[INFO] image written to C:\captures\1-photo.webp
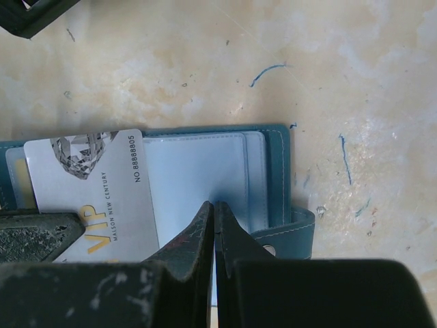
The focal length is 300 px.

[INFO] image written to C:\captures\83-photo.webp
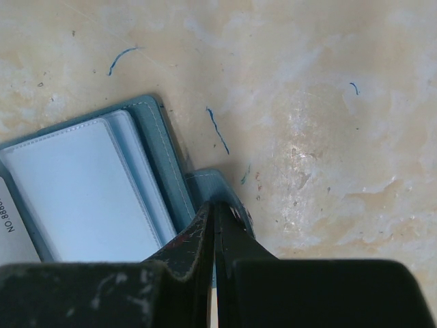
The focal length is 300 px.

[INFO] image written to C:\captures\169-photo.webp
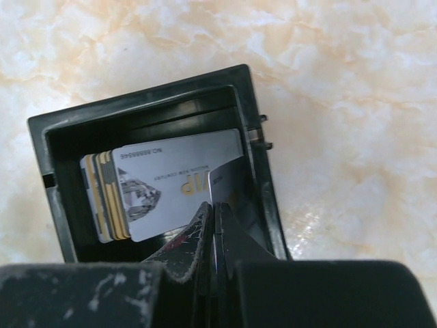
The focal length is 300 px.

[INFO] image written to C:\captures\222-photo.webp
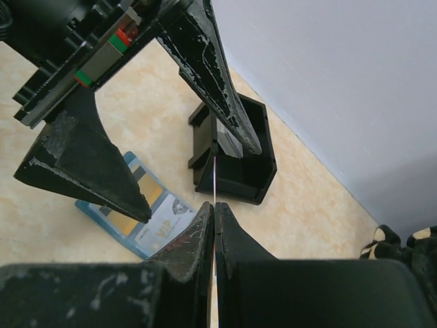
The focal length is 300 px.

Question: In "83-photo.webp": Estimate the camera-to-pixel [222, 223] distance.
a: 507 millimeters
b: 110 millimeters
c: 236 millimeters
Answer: b

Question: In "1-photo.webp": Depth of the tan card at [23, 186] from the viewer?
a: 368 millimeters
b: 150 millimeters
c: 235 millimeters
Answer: b

